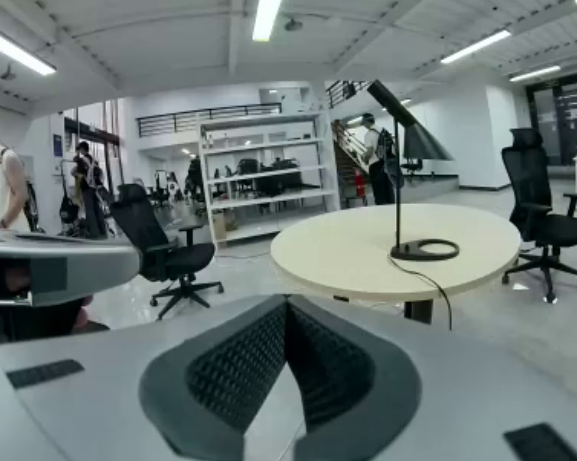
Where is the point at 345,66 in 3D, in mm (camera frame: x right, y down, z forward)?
(990, -2748, 3251)

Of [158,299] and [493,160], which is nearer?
[158,299]

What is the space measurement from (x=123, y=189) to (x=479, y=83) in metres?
6.28

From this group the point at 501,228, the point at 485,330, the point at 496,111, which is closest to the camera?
the point at 501,228

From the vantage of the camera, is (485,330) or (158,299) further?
(158,299)

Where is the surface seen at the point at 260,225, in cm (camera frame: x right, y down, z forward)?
(-44.4, -6.7, 376.5)

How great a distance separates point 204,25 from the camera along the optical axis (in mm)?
1941

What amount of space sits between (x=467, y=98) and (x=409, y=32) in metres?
2.59

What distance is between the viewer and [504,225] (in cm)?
73.2

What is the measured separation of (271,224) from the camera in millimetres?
3742

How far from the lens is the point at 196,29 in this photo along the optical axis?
78.49 inches

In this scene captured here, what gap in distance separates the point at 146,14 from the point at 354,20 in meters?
2.44

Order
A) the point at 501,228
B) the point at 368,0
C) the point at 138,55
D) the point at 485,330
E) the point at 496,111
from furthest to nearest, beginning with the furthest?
the point at 496,111 > the point at 138,55 > the point at 368,0 > the point at 485,330 > the point at 501,228

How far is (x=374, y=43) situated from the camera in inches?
99.09

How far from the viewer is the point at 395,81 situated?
387.9cm

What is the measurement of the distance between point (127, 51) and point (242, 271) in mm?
3155

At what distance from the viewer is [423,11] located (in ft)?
6.12

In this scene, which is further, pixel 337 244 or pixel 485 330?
pixel 485 330

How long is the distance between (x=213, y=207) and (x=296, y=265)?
2.62 meters

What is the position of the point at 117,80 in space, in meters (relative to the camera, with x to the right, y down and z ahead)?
(-2.759, -2.220, 2.659)

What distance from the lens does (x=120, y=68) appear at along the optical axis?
2402 mm

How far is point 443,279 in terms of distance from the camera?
539 mm

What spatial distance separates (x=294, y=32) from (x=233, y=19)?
1.07 meters
